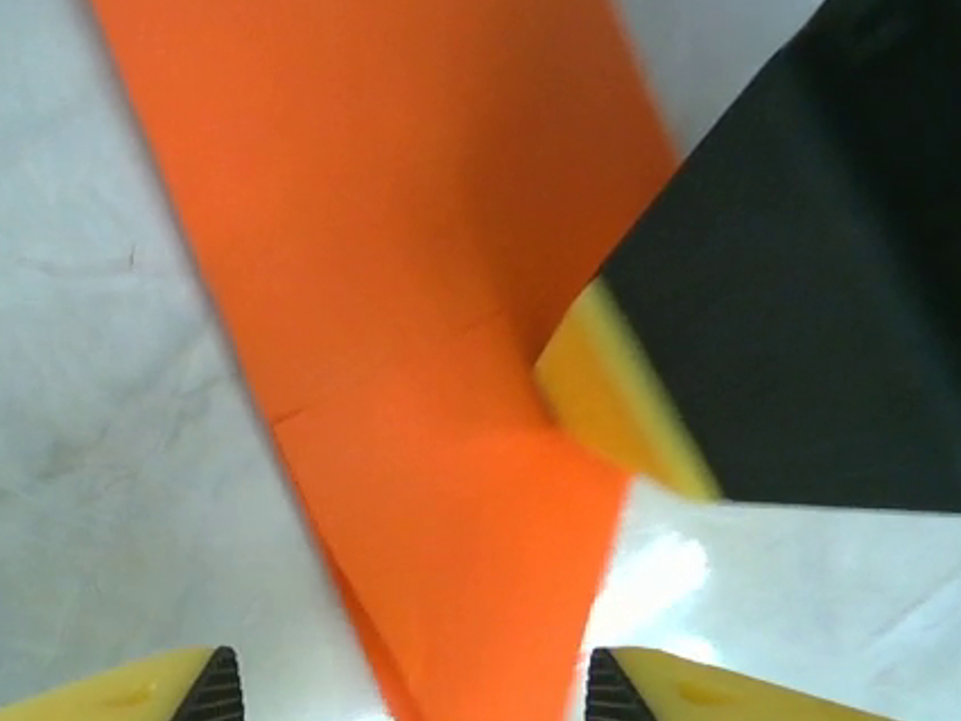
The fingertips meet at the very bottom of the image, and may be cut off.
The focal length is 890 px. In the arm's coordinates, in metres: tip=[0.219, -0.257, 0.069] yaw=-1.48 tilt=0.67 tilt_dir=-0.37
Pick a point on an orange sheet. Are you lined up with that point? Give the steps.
Orange sheet: pixel (385, 89)
Going straight down, the gripper lands at: (302, 619)
Offset right in the image ≈ 0.013 m
Offset up in the image ≈ 0.089 m
Image right, in the arm's axes = (cos(yaw), sin(yaw)) = (cos(-1.48), sin(-1.48)) = (0.091, -0.996)
Image up, in the arm's axes = (-sin(yaw), cos(yaw)) = (0.996, 0.091)
Move = offset right × image right + offset up × image up = 0.013 × (0.091, -0.996) + 0.089 × (0.996, 0.091) = (0.090, -0.005) m
Target = tip + move = (0.219, -0.257) + (0.090, -0.005) = (0.309, -0.262) m
Length of the move = √(0.090² + (-0.005)²) = 0.090 m
Lined up (within 0.02 m)? 0.090 ≥ 0.02, so no
